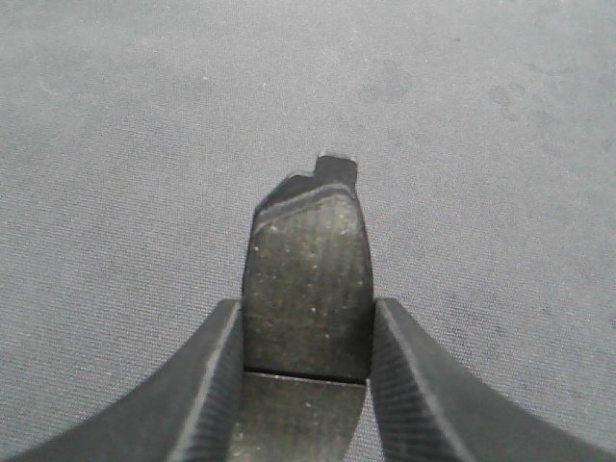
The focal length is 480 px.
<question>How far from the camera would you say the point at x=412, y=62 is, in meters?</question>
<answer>The camera is 0.473 meters from the point at x=412, y=62.</answer>
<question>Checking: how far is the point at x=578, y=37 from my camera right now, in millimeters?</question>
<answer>It's 507 millimeters away.</answer>
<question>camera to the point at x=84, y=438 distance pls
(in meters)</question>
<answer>Roughly 0.064 meters.</answer>
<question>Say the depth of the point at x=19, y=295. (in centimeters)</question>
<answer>The point at x=19, y=295 sits about 32.5 centimeters away.</answer>
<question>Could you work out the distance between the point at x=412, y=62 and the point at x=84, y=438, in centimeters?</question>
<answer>The distance is about 46.6 centimeters.</answer>
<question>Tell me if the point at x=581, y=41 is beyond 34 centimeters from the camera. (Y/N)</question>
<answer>Y</answer>
